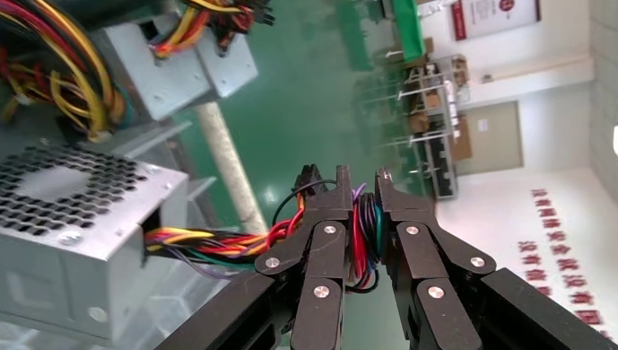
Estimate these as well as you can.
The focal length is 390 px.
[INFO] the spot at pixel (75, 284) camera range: 19.4 cm
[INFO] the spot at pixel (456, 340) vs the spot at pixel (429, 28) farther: the spot at pixel (429, 28)
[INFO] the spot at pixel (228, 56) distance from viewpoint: 36.1 cm
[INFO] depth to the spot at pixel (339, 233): 11.2 cm
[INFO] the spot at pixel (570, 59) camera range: 569.5 cm
